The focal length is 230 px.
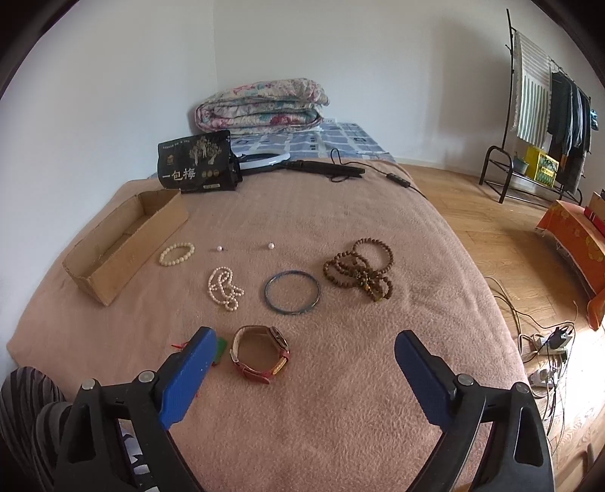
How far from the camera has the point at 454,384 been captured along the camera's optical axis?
0.200 feet

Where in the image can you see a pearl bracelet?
(176, 253)

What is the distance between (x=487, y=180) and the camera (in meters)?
1.487

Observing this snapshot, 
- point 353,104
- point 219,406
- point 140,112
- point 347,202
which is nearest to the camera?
point 219,406

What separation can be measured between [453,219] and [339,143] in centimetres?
70.5

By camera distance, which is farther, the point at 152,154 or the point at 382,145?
the point at 382,145

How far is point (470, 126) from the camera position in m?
1.327

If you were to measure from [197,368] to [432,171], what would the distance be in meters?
2.028

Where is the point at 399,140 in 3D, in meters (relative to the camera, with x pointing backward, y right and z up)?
(-1.545, 0.754, 0.961)

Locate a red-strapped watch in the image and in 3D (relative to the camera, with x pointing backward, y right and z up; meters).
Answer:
(261, 354), at (-0.225, -0.044, -0.094)

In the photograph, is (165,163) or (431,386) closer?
(431,386)

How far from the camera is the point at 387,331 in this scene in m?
0.237

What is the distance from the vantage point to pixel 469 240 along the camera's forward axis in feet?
2.937

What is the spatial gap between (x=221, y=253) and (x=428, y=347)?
317 millimetres

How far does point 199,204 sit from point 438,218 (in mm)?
527

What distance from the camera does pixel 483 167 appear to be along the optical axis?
1.353m

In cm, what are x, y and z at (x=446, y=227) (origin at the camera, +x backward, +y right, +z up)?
(-40.3, 28.8, 7.2)

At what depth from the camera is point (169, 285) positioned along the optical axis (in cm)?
30.0

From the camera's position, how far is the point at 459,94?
45.89 inches

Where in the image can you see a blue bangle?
(292, 291)
